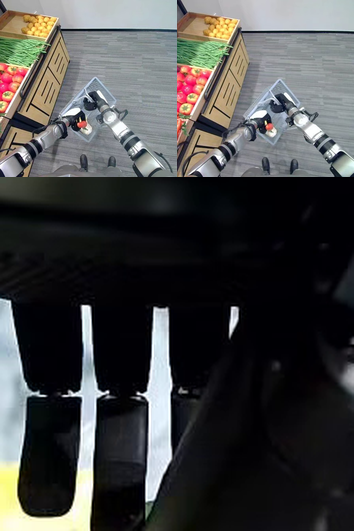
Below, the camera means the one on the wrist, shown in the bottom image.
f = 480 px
1. Checking: how far is the spot at (185,471) from my camera right now in m? Answer in JSON.
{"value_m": 0.066}
2. Which of these is closer to the viewer: the spot at (31,386) or the spot at (247,375)? Answer in JSON.
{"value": "spot at (247,375)"}
3. I want to know how far the spot at (108,269) is from the camera. Measure in m. Answer in JSON.
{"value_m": 0.075}
4. Check if the spot at (224,316) is closer to camera than the spot at (240,473). Answer in JSON.
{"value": false}
5. From where this photo was taken, how far away is the spot at (251,504) in m? Answer in JSON.
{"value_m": 0.060}
